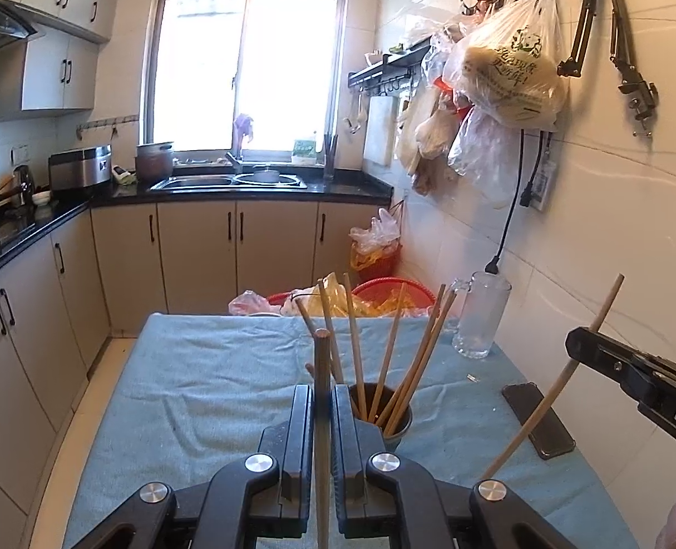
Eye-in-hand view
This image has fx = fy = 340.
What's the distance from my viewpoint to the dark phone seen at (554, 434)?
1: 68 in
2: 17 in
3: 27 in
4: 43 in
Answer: 2
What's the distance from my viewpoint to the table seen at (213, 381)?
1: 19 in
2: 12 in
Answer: 1
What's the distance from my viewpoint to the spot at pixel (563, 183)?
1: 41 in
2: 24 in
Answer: 2
